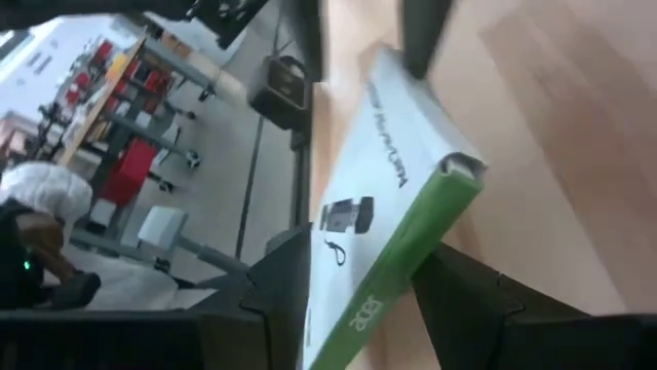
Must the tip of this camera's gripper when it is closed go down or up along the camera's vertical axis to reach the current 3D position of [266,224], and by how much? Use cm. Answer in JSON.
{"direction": "down", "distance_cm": 17.7}

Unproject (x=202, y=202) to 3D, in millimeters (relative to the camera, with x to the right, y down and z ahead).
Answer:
(-968, 119, 2504)

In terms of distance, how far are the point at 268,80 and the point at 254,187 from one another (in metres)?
1.82

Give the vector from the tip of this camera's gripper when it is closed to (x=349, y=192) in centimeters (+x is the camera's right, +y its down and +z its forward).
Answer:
(-0.4, -1.6, 1.5)

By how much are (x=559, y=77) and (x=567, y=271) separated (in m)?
0.09

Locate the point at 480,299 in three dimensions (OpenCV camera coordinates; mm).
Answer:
(29, 22, 65)

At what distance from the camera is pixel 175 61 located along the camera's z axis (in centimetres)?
349.8

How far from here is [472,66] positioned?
0.614 ft

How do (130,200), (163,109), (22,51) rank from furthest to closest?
1. (22,51)
2. (163,109)
3. (130,200)

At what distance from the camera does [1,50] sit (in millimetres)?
3764

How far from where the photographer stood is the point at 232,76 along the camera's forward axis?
11.557ft

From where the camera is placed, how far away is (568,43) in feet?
0.50

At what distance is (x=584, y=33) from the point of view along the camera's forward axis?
148 millimetres

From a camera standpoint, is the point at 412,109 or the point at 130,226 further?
the point at 130,226

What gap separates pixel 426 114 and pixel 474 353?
60mm

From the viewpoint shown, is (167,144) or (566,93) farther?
(167,144)

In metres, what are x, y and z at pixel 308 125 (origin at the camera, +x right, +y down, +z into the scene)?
(-0.020, -0.053, 0.289)

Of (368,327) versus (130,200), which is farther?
(130,200)

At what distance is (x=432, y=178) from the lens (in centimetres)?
7.4

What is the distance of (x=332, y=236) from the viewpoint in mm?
127

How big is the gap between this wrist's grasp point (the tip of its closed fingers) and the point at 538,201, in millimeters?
75

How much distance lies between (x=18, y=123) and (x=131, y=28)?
4.954 feet

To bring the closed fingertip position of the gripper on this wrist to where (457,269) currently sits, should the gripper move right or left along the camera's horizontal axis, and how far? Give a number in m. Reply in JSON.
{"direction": "right", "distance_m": 0.019}

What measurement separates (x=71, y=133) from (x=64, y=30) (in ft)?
7.24

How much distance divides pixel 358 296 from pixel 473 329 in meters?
0.03

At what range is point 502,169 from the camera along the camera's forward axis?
0.482ft

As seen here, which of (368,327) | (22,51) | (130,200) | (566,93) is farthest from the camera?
(22,51)
